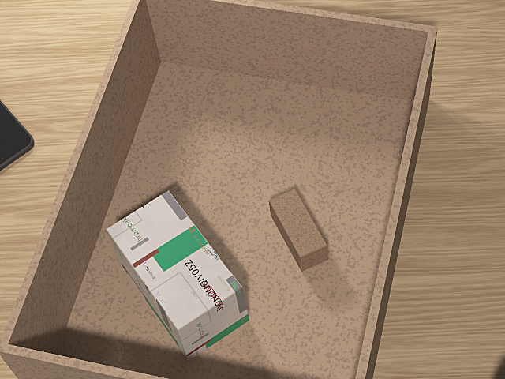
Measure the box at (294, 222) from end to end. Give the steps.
Actual span: about 7.5 cm
Endpoints: (280, 196), (317, 263)
Apparent span = sqrt((317 - 280)^2 + (263 - 196)^2) = 77 px
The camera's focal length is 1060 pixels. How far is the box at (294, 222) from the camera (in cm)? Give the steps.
Distance from the camera = focal length * actual span / apparent span = 1060 * 7.5 / 77 = 103.2 cm
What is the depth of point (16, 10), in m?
1.22
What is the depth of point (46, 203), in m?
1.08
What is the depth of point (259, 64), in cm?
112.0
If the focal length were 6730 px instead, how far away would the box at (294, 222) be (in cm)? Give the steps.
Distance from the camera = focal length * actual span / apparent span = 6730 * 7.5 / 77 = 655.5 cm
